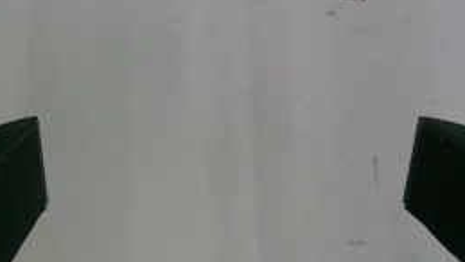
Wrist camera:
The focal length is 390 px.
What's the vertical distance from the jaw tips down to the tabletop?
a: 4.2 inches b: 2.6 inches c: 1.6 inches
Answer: a
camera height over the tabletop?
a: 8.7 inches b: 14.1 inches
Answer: a
